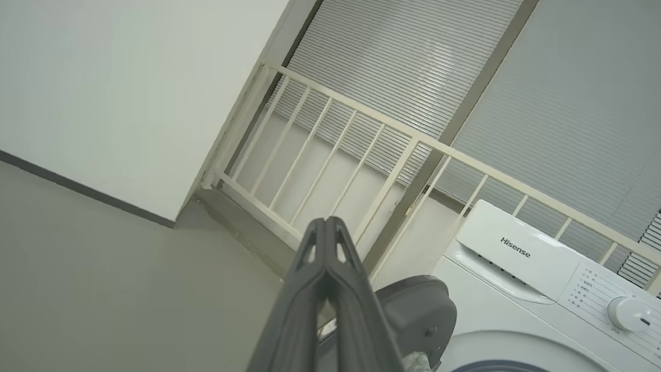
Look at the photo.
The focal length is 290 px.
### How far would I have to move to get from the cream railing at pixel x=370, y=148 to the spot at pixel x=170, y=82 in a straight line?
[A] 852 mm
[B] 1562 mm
[A] 852 mm

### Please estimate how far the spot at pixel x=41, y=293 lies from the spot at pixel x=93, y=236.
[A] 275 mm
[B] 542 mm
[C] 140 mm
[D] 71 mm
[A] 275 mm

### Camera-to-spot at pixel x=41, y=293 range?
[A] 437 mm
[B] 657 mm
[B] 657 mm

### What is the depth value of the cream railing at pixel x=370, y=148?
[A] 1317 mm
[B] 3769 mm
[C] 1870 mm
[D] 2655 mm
[A] 1317 mm

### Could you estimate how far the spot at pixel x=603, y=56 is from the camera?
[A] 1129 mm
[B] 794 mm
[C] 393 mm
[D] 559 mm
[A] 1129 mm

